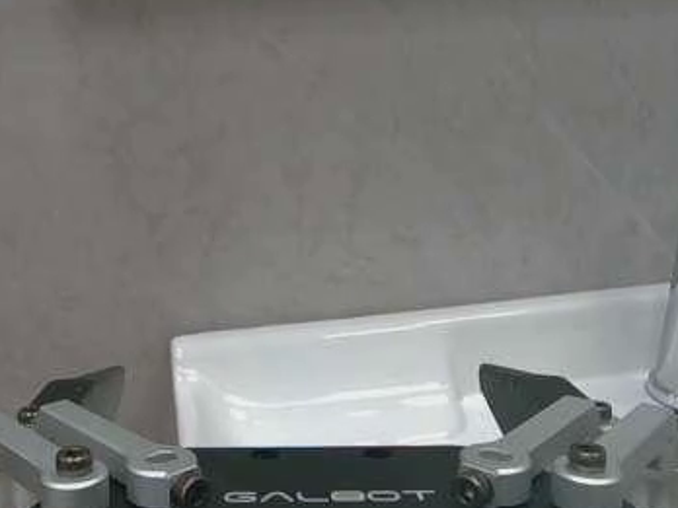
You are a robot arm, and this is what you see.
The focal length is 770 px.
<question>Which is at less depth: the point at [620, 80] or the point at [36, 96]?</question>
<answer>In the comparison between the point at [620, 80] and the point at [36, 96], the closer to the camera is the point at [36, 96].</answer>
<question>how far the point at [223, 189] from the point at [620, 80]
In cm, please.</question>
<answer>distance from the point at [223, 189] to the point at [620, 80] is roughly 31.9 centimetres</answer>
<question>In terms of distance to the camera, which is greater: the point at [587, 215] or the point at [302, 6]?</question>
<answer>Given the point at [587, 215] and the point at [302, 6], the farther one from the lens is the point at [587, 215].</answer>
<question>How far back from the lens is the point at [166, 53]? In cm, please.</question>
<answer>The depth of the point at [166, 53] is 52.7 centimetres.</answer>
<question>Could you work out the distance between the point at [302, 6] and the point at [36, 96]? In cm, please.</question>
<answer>The actual distance between the point at [302, 6] and the point at [36, 96] is close to 19.9 centimetres.</answer>
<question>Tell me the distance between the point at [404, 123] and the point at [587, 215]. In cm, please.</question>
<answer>The straight-line distance between the point at [404, 123] and the point at [587, 215] is 17.7 centimetres.</answer>
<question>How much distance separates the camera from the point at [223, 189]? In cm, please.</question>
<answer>In this image, the depth of the point at [223, 189] is roughly 56.7 centimetres.</answer>
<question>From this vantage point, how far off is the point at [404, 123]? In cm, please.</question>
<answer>The range from the camera to the point at [404, 123] is 57.9 centimetres.</answer>
